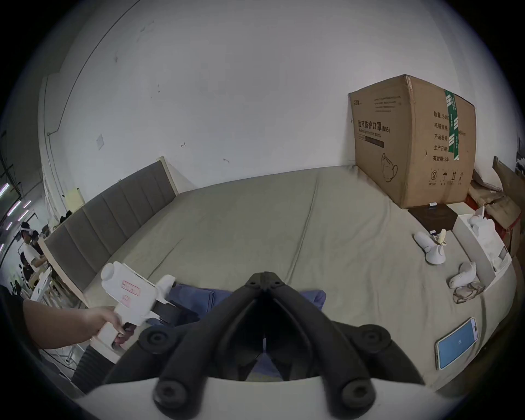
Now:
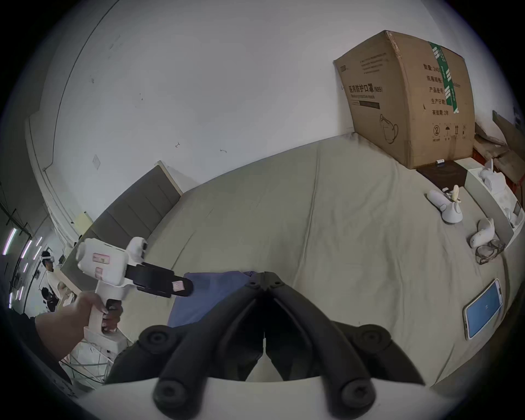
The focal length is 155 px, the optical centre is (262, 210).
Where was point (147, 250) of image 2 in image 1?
[134, 242]
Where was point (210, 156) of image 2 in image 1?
[212, 163]
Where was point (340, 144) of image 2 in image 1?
[339, 174]
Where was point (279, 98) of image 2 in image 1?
[289, 120]
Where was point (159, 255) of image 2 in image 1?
[145, 251]
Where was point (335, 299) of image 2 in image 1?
hidden
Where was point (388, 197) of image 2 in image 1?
[377, 234]
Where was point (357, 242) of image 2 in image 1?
[342, 273]
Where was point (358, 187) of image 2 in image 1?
[350, 220]
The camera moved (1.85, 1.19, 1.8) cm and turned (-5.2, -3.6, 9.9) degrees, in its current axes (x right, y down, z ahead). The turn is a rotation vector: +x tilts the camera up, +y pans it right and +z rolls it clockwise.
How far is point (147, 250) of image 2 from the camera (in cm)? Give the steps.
In image 1: (134, 242)
Lens distortion: too large to triangulate
Depth: about 73.0 cm
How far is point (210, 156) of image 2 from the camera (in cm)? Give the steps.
In image 1: (212, 163)
Lens distortion: small
Without the rotation = (212, 163) rotated by (5.2, 3.6, -9.9) degrees = (213, 157)
Disparity in x = 213 - 210 = 3 px, too small to triangulate
Depth: about 109.4 cm
